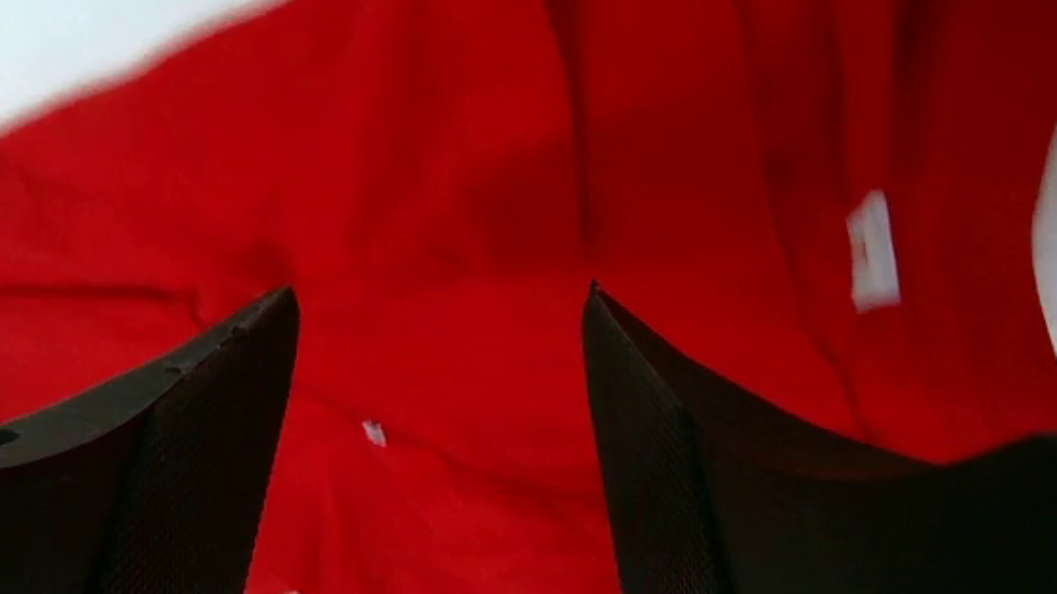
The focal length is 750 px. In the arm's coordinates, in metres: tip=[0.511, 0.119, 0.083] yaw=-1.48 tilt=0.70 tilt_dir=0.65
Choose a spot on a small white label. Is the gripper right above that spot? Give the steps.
Small white label: pixel (872, 251)
Going straight down, the gripper lands at: (534, 225)
Offset right in the image ≈ 0.081 m
Offset up in the image ≈ 0.003 m
Image right, in the arm's axes = (cos(yaw), sin(yaw)) = (cos(-1.48), sin(-1.48)) = (0.091, -0.996)
Image up, in the arm's axes = (-sin(yaw), cos(yaw)) = (0.996, 0.091)
Move = offset right · image right + offset up · image up = 0.081 · (0.091, -0.996) + 0.003 · (0.996, 0.091) = (0.010, -0.080) m
Goal = tip + move = (0.511, 0.119) + (0.010, -0.080) = (0.521, 0.039) m
Distance to move = √(0.010² + (-0.080)²) = 0.081 m
Lined up (within 0.02 m)? 0.081 ≥ 0.02, so no
